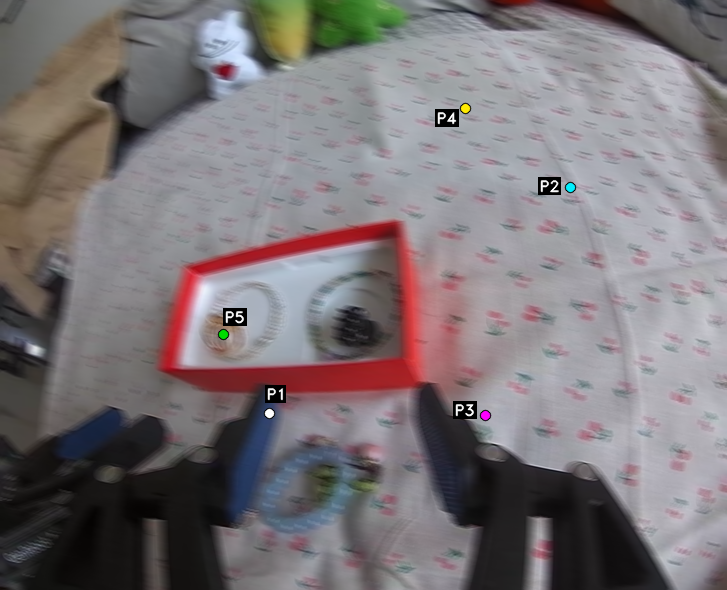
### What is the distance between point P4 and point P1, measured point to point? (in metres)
roughly 0.351 m

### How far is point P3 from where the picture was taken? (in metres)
roughly 0.175 m

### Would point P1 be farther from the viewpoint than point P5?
nope

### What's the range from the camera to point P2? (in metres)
roughly 0.227 m

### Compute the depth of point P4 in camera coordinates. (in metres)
roughly 0.307 m

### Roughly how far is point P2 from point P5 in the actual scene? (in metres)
roughly 0.301 m

